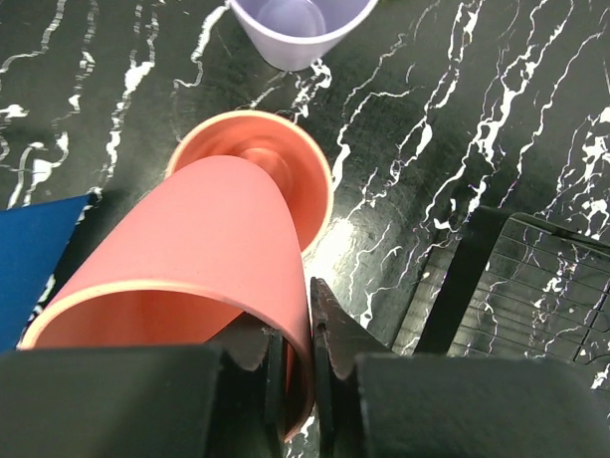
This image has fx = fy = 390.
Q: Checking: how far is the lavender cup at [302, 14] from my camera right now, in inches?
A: 12.1 in.
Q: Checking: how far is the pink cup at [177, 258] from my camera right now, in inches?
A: 3.5 in.
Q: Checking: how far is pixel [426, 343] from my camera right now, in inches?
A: 13.5 in.
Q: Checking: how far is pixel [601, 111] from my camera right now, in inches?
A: 13.4 in.
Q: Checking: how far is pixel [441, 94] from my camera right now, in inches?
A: 12.9 in.
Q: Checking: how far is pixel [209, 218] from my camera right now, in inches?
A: 4.2 in.
